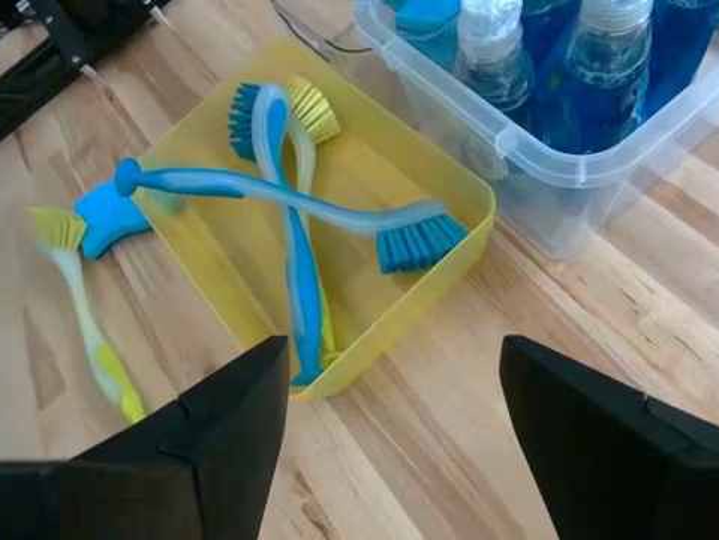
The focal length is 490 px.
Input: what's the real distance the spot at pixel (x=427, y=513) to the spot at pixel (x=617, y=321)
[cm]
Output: 17.4
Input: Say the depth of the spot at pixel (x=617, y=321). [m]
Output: 0.317
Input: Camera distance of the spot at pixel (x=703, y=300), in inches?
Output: 12.1
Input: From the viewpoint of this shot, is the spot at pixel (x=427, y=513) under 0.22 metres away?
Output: no
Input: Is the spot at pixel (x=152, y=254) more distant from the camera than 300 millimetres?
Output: yes
